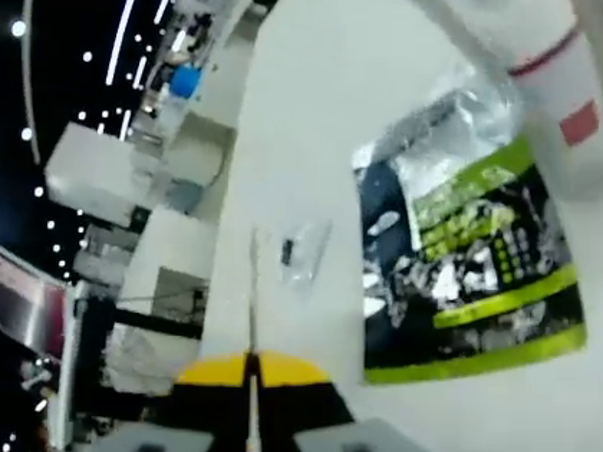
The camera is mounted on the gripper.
camera-to-point 207,124 distance ... 3671mm.
point 164,203 camera range ... 4109mm.
point 470,243 distance from viewpoint ... 124mm.
